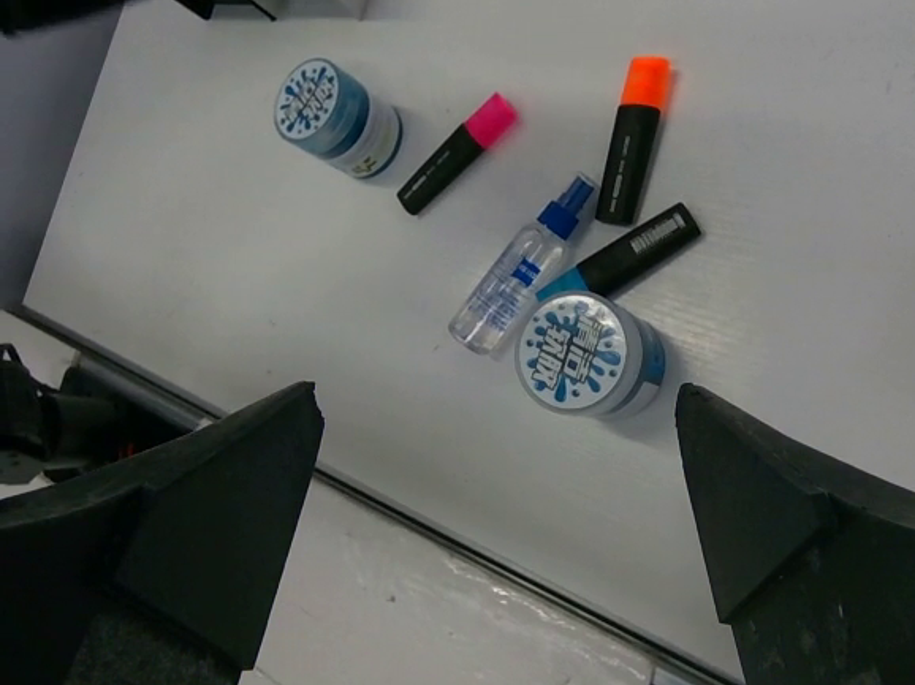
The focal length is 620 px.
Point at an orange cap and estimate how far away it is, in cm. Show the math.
Location: (649, 78)
Opposite edges: (644, 104), (650, 57)
Size in the image = √((650 − 644)² + (104 − 57)²) = 47 px
Actual size ≈ 3.0 cm
Depth = focal length × actual size / size in the image = 620 × 3.0 / 47 = 39.6 cm
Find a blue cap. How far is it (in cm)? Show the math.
Location: (561, 215)
Opposite edges: (552, 230), (587, 177)
Size in the image = √((587 − 552)² + (230 − 177)²) = 64 px
Actual size ≈ 3.9 cm
Depth = focal length × actual size / size in the image = 620 × 3.9 / 64 = 37.8 cm
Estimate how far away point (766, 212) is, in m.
0.349
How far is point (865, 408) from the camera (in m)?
0.312
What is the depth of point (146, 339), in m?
0.584
